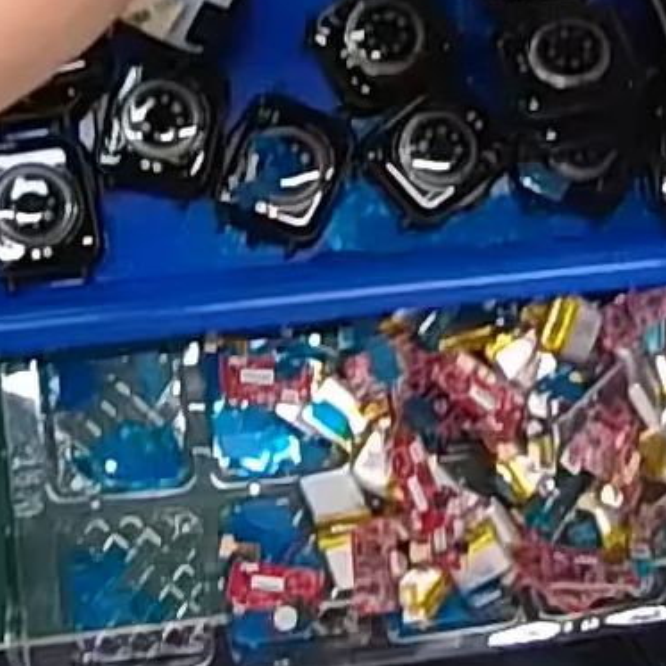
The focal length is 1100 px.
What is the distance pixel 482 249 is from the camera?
34.9cm

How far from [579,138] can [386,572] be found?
14.9cm

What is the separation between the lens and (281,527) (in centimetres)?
35.7

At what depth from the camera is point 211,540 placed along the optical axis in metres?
0.35

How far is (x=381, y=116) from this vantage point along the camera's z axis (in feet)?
1.13

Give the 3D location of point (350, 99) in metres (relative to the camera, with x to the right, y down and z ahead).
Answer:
(0.006, -0.073, 0.345)

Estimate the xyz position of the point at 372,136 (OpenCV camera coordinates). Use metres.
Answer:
(0.012, -0.061, 0.343)

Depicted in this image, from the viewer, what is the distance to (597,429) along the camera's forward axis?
33.9 cm

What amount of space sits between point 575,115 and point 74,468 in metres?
0.20

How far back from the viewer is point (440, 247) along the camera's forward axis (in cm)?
34.8

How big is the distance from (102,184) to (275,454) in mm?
100

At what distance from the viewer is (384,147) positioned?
1.126ft

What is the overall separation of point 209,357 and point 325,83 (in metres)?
0.10

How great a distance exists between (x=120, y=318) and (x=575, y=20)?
16.8 centimetres

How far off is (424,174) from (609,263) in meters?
0.07

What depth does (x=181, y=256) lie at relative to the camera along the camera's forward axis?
342 millimetres

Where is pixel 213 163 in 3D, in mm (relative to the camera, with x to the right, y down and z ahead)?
(-37, -52, 341)

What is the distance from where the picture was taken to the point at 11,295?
1.081 feet
